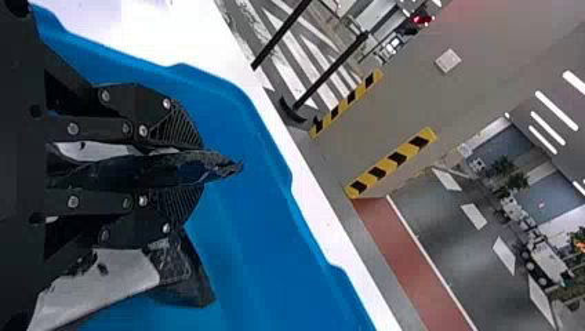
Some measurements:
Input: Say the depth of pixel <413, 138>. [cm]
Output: 213.3 cm.
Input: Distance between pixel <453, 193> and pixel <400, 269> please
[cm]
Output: 479.0 cm.
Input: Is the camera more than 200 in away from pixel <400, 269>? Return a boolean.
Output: False
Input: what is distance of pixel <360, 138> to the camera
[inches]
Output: 94.0 in.
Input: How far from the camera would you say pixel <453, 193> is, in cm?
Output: 639.6 cm.
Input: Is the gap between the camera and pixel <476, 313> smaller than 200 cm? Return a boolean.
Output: False
